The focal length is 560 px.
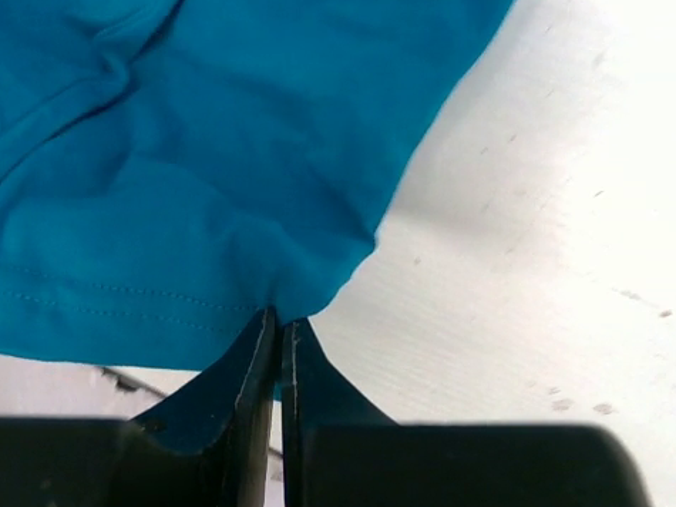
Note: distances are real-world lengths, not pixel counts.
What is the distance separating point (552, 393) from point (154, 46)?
20.7 centimetres

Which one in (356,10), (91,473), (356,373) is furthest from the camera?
(356,373)

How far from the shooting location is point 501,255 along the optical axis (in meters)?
0.212

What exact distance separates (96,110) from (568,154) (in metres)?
0.163

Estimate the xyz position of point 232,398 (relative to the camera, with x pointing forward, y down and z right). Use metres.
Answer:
(0.086, 0.023, -0.016)

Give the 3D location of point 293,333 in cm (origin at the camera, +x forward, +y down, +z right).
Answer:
(12.2, 1.8, -1.0)

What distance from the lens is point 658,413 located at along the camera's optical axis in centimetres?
22.3

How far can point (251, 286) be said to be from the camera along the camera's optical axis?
5.76 inches

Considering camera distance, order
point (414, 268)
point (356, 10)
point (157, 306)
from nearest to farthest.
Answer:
point (157, 306), point (356, 10), point (414, 268)

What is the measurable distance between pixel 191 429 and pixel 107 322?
0.329 ft

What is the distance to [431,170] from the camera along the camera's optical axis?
0.673 ft

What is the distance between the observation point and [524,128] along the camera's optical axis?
0.627 ft

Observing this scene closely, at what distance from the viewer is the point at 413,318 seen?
9.21 inches

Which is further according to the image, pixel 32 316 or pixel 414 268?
pixel 414 268

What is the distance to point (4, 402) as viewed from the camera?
334mm

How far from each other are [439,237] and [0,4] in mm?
177

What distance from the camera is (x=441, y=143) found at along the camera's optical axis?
20.0cm

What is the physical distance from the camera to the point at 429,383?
9.67 inches

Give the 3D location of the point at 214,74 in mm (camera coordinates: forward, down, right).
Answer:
(200, -64, -45)

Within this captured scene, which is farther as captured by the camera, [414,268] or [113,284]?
[414,268]

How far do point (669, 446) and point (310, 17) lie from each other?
214 millimetres

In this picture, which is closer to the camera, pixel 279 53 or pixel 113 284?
pixel 113 284

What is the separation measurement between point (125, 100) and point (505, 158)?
138 mm
